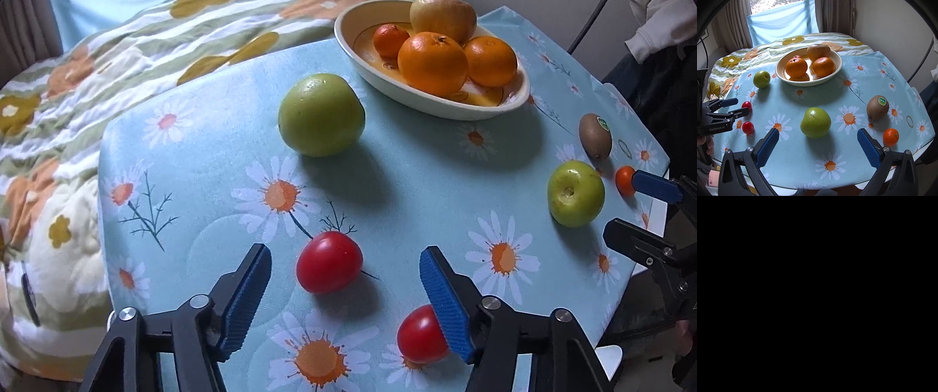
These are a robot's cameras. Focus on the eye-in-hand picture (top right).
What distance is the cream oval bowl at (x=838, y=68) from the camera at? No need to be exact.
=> 22 centimeters
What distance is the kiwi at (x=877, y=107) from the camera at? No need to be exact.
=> 16 centimeters
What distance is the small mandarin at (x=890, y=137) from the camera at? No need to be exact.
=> 13 centimeters
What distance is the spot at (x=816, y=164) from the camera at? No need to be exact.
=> 14 centimeters
